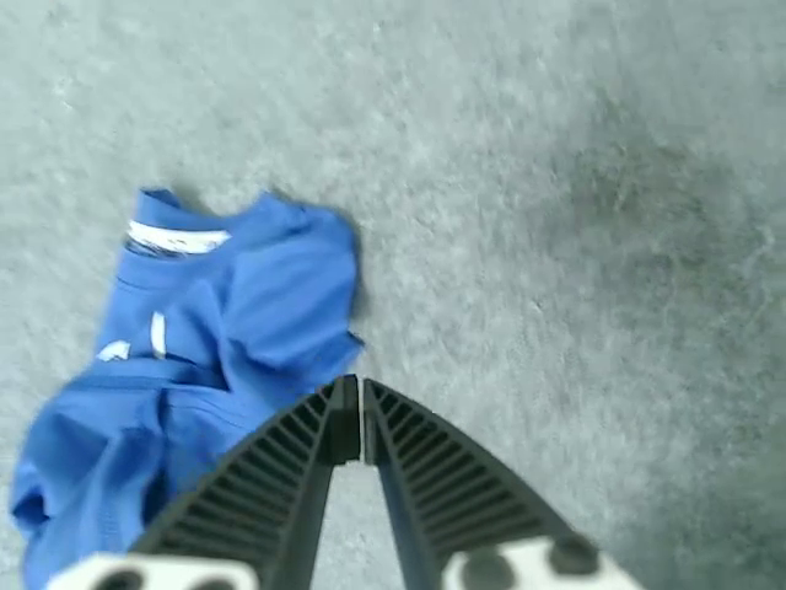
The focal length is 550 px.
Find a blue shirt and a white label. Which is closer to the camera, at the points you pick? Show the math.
Blue shirt: pixel (225, 328), depth ≈ 28.2 cm
White label: pixel (173, 240), depth ≈ 31.9 cm
Compare the depths: 28.2 < 31.9
Closer to the camera: blue shirt
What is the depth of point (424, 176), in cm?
29.9
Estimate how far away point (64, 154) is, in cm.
37.7
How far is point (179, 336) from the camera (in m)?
0.31
